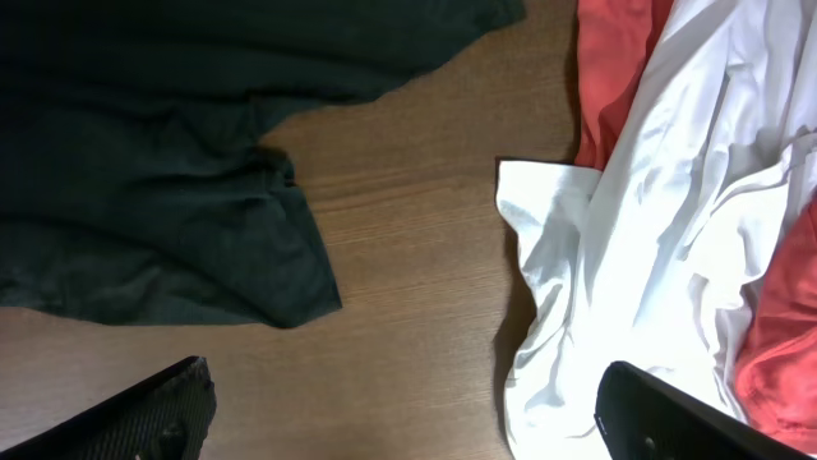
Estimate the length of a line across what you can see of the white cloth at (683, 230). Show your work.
Actual size ≈ 20.3 cm
Opposite edges: (515, 230), (780, 230)
Apparent size = 780 - 515 = 265 px
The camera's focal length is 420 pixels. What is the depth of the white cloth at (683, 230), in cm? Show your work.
Distance from the camera = focal length * actual size / apparent size = 420 * 20.3 / 265 = 32.2 cm
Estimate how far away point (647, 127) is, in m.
0.31
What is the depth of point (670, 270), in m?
0.33
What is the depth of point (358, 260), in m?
0.34
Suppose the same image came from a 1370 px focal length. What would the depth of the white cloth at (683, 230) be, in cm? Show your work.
Distance from the camera = focal length * actual size / apparent size = 1370 * 20.3 / 265 = 104.9 cm
